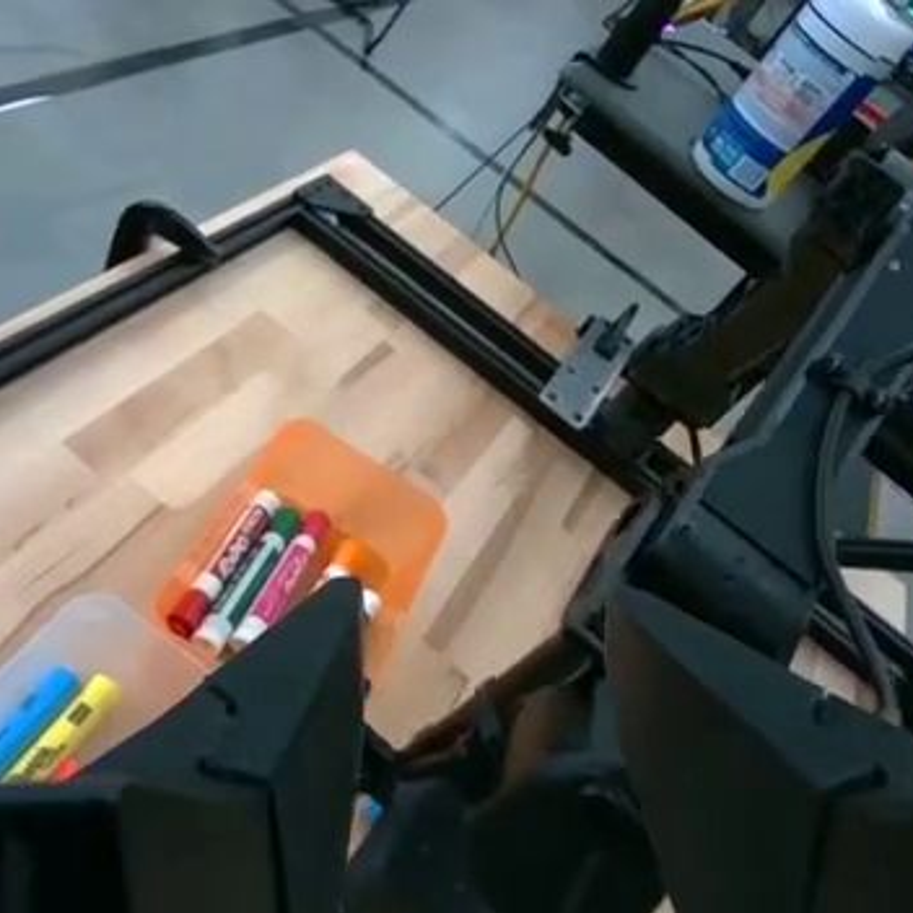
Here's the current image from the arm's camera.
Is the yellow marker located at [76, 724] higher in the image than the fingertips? No.
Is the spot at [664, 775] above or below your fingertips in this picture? The spot at [664, 775] appears below the fingertips in the picture.
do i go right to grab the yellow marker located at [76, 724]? No
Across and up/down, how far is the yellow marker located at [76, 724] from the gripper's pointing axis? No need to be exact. Shift 19 cm to the left and 21 cm down.
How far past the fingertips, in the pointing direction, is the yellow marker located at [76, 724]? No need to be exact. 26 cm along the approach axis.
